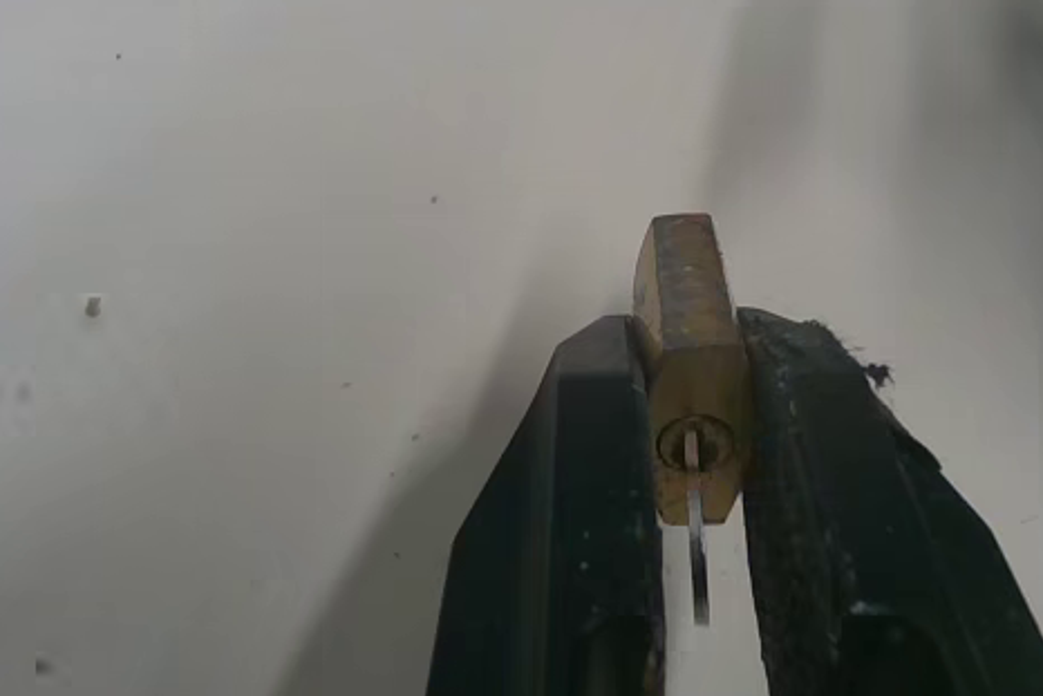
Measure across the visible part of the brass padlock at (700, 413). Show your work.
Physical span ~ 3.6 cm
Edges: (675, 216), (714, 523)
Span in pixels = sqrt((714 - 675)**2 + (523 - 216)**2) = 309 px
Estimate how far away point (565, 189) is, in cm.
16.1
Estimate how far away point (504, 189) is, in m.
0.155
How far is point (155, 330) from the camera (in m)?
0.117
